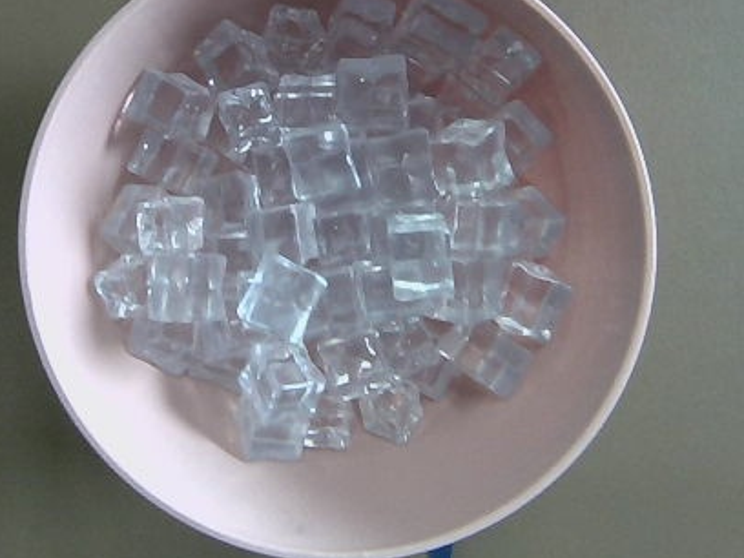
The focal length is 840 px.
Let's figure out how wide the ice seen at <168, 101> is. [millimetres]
29 millimetres
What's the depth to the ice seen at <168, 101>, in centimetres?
30.8 centimetres
